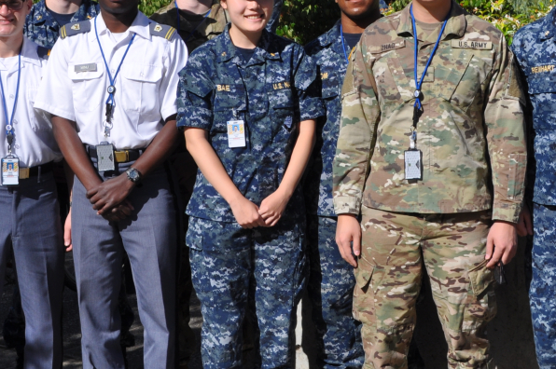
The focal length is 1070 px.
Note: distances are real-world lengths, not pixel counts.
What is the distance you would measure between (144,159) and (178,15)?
1.35m

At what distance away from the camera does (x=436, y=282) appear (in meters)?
4.32

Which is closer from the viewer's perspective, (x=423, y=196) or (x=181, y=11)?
(x=423, y=196)

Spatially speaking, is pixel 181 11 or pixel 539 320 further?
pixel 181 11

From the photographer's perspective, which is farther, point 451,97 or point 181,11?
point 181,11

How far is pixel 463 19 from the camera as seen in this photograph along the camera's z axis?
4.35 meters

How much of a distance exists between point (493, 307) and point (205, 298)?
4.00ft

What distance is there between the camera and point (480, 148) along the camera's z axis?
4283 mm

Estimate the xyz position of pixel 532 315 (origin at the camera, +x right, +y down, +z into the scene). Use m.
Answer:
(1.04, 0.54, 4.39)

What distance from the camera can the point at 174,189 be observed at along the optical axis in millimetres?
4812

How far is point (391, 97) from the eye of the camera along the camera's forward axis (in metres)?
4.35

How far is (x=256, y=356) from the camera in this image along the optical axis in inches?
198

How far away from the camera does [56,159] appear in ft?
16.1

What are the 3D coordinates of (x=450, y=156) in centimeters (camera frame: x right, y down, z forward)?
(68, -11, 422)

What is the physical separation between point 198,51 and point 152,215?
74 cm

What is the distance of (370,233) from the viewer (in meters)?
4.36

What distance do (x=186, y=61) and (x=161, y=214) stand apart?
2.28 ft

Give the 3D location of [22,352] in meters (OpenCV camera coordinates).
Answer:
(-1.25, 0.82, 5.40)

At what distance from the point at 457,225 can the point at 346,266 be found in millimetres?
665

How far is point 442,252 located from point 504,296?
643mm

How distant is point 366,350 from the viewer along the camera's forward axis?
4.47 metres
